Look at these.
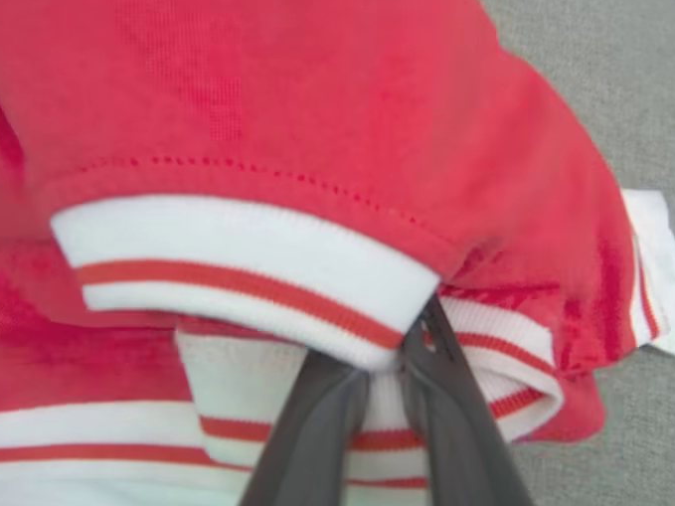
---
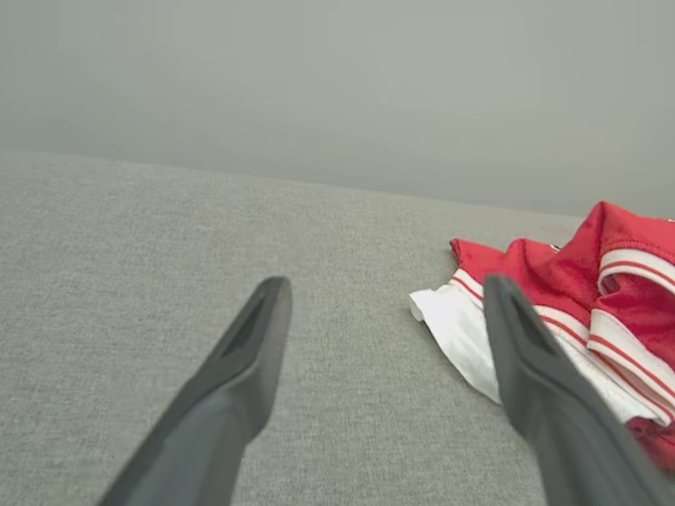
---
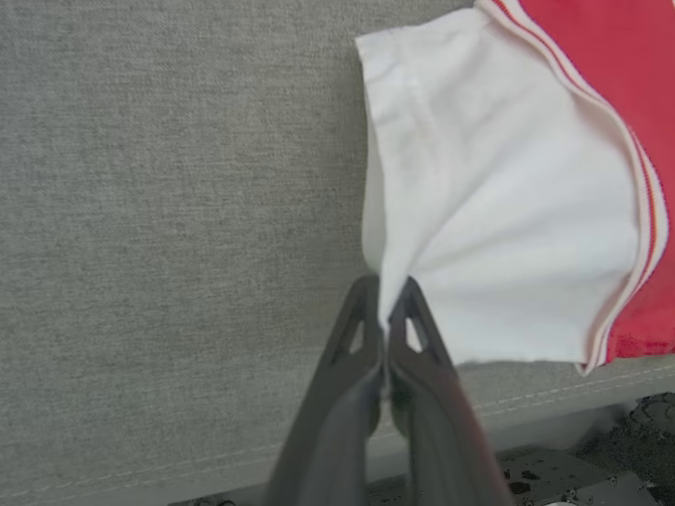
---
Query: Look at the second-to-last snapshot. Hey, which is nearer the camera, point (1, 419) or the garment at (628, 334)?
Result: Point (1, 419).
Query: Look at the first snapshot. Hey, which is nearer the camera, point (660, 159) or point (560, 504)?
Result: Point (560, 504) is nearer the lens.
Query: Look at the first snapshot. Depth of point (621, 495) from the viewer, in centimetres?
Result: Its depth is about 13.4 cm.
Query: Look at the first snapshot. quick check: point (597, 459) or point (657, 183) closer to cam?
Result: point (597, 459)
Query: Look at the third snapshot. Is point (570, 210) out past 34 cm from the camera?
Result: no
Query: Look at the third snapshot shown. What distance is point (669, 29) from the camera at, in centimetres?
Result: It's roughly 20.0 cm from the lens.
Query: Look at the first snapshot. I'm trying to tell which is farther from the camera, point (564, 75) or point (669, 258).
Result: The more distant is point (564, 75).
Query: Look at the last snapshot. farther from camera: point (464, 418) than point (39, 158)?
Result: no
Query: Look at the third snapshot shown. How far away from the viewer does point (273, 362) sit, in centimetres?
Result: 17.6 cm or so.
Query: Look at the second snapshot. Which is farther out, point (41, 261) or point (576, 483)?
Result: Point (41, 261) is the farther one.
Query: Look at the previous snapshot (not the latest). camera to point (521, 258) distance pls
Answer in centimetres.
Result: 34.2 cm or so.
